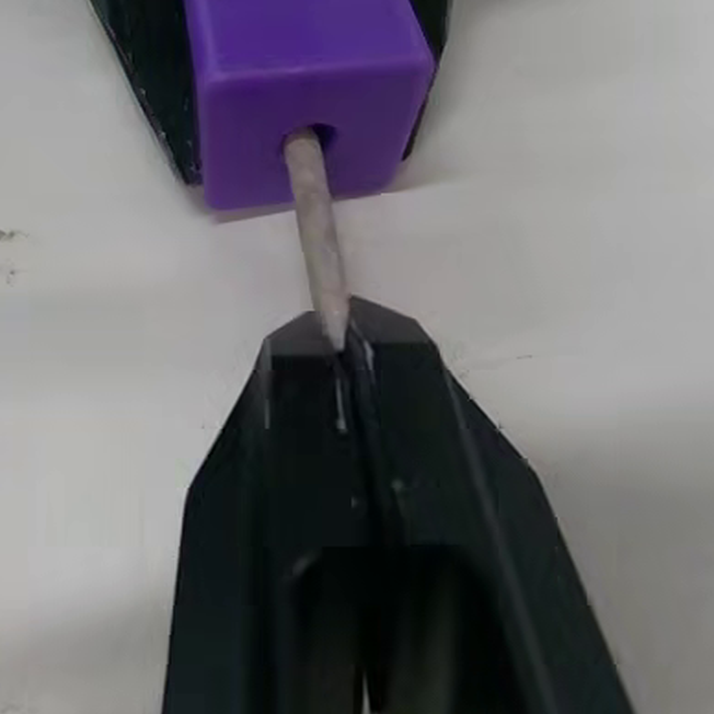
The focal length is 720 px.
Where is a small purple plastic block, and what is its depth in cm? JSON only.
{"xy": [306, 34], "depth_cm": 9.3}
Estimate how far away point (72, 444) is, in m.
0.10
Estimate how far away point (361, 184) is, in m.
0.11
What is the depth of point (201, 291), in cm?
10.7
